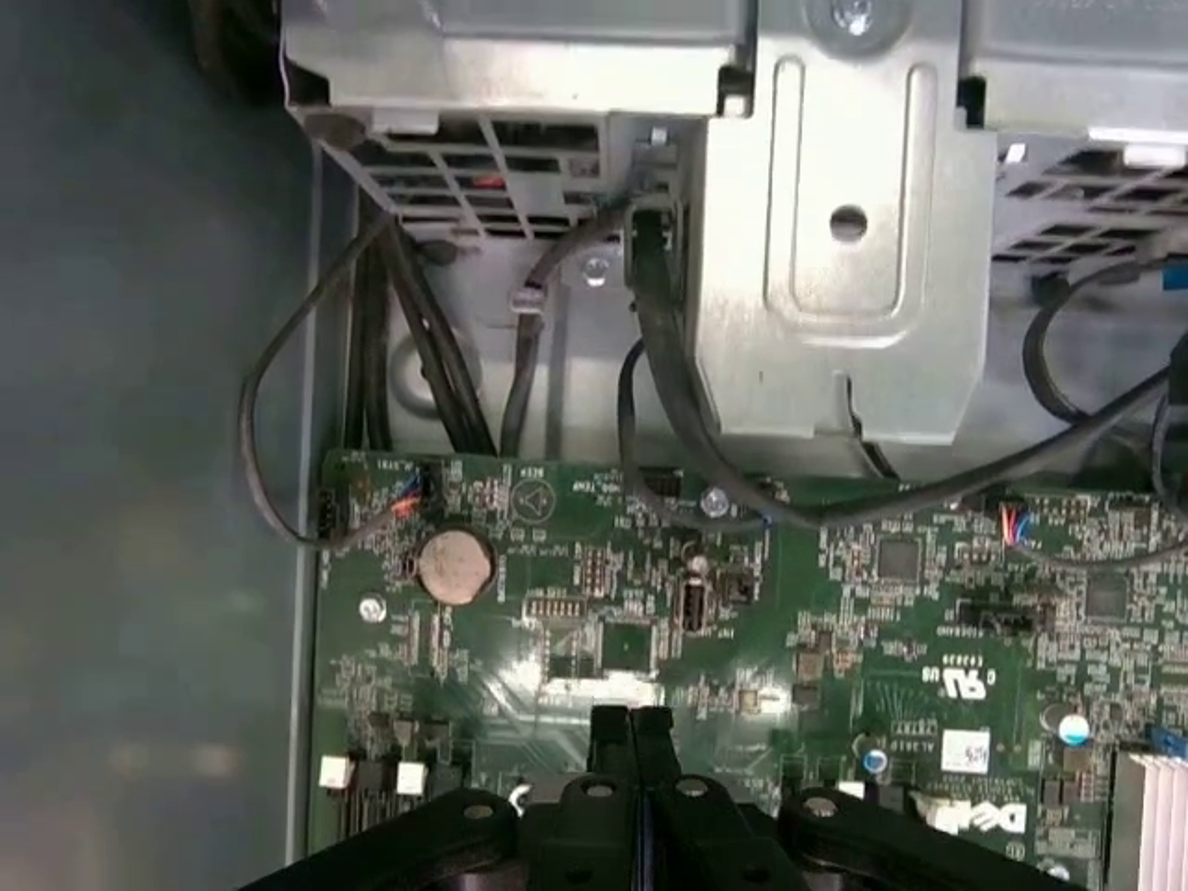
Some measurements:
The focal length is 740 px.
<question>If the round coin battery located at x=453, y=568 is tapped gently on its left side as the camera sees it, so it shifts a bit, are the grey metal drive cage and the round coin battery located at x=453, y=568 closer together or further apart afterwards?</question>
<answer>closer together</answer>
<question>Starting above the grey metal drive cage, does the gripper need to move right in the image to reach the round coin battery located at x=453, y=568?</question>
<answer>no</answer>
<question>If rows were numbered upward starting from the bottom edge, which of the grey metal drive cage or the round coin battery located at x=453, y=568 would be in a higher-numbered row?</question>
<answer>the grey metal drive cage</answer>
<question>If you crop this photo from the top edge downward, is the grey metal drive cage the last of the two to be cut away, compared with the round coin battery located at x=453, y=568?</question>
<answer>no</answer>
<question>A rangefinder aimed at the grey metal drive cage accidentally measured the round coin battery located at x=453, y=568 instead. Is the resulting reading for the grey metal drive cage too high or too low?</question>
<answer>too high</answer>
<question>Suppose the grey metal drive cage and the round coin battery located at x=453, y=568 were aligned directly in front of the lens, one behind the other. Which would be hidden, the grey metal drive cage or the round coin battery located at x=453, y=568?</question>
<answer>the round coin battery</answer>
